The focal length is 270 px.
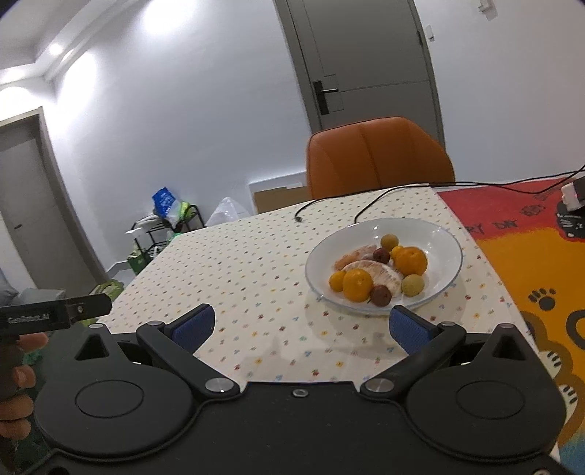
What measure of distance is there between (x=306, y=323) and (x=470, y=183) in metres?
0.503

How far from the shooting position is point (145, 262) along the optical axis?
2.074 meters

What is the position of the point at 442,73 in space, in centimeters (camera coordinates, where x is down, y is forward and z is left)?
(-99.2, 122.7, -83.8)

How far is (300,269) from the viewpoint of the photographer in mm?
423

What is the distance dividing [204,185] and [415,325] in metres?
2.022

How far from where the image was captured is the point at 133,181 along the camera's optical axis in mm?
1964

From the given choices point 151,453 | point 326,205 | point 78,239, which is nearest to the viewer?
point 151,453

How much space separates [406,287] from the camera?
0.296m

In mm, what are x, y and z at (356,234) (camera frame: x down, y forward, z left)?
(-11, 415, -85)

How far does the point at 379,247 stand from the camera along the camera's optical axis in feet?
1.219

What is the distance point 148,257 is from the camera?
6.953ft

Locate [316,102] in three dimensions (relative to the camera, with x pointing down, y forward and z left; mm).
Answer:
(-878, 1561, -96)

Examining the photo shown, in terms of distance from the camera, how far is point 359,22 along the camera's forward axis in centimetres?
126.5

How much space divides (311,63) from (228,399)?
1805mm

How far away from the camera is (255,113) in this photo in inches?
64.71

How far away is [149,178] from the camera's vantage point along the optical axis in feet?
6.346

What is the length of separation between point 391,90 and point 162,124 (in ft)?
5.349

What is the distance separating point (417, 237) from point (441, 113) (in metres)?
1.555

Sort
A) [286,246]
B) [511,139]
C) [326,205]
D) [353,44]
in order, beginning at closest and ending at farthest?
[286,246] → [326,205] → [511,139] → [353,44]

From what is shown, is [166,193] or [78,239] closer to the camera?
[166,193]

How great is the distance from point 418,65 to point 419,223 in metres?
1.563

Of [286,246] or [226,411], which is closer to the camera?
[226,411]

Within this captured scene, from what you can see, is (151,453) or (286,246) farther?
(286,246)
